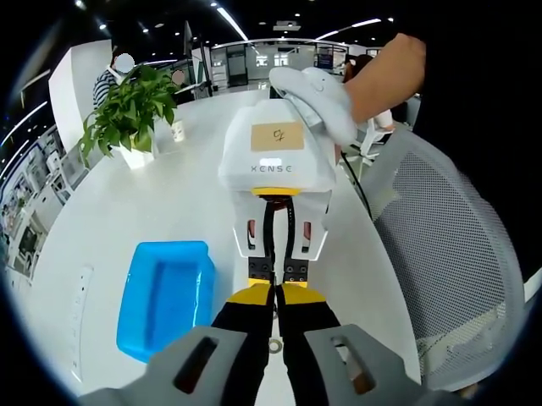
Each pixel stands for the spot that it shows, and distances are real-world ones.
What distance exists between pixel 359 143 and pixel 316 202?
1347 millimetres

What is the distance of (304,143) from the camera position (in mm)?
78

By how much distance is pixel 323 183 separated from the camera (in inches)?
3.52

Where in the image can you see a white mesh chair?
(449, 255)

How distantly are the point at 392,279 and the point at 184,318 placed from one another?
295mm

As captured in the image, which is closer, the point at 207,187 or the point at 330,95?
the point at 330,95

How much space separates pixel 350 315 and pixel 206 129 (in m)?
0.755

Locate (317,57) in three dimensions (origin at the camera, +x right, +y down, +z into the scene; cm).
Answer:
(132.0, -446.2, 401.5)

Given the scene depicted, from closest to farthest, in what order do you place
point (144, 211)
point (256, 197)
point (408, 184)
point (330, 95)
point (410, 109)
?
point (330, 95)
point (256, 197)
point (408, 184)
point (144, 211)
point (410, 109)

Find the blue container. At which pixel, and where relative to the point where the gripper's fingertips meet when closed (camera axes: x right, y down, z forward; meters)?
(165, 296), offset (-0.160, 0.077, 0.082)

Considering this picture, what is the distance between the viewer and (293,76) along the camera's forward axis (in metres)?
0.074

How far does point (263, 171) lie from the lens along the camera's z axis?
3.17 inches

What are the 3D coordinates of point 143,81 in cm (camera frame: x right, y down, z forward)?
(-40.2, -37.5, 33.9)

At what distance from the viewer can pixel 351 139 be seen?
0.086 metres

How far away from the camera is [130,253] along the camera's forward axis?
0.818 feet

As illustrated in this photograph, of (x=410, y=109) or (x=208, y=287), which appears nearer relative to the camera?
(x=208, y=287)

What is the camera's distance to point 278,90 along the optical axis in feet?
0.284

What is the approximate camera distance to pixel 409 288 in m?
0.196

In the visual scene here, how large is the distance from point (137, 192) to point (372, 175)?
0.573 metres
